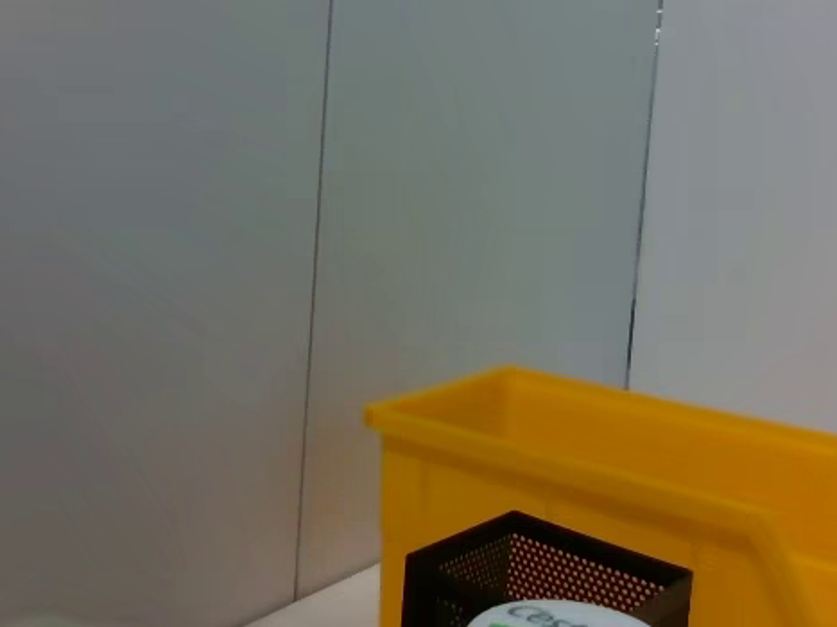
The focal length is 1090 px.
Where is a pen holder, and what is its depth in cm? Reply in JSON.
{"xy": [547, 577], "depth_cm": 41.0}
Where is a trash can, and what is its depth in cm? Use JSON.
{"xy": [610, 441], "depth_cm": 57.3}
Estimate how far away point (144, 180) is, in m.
0.474
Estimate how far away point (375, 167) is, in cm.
59.8
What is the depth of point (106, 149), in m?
0.456
